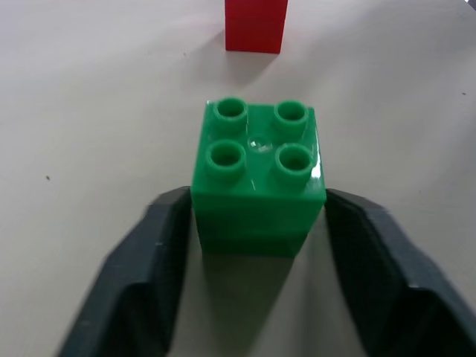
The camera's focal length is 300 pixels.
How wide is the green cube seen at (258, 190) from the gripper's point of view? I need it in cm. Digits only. 3.4
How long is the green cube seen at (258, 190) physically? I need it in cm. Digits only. 4.9
